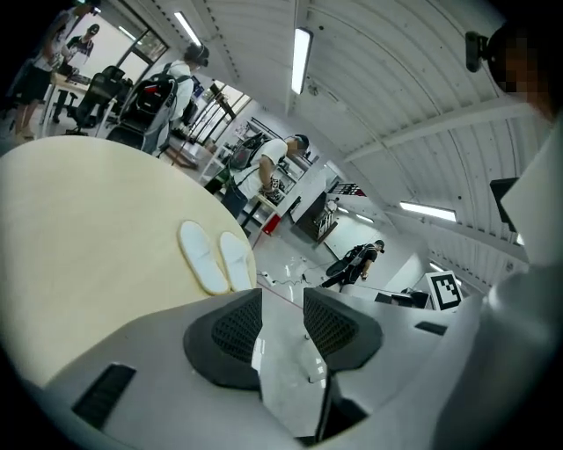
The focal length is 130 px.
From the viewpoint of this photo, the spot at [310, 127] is 3.09 metres away.
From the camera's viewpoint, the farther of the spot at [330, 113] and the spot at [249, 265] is the spot at [330, 113].
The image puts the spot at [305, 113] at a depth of 2.75 metres.
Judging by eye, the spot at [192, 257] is 0.30 metres from the camera.
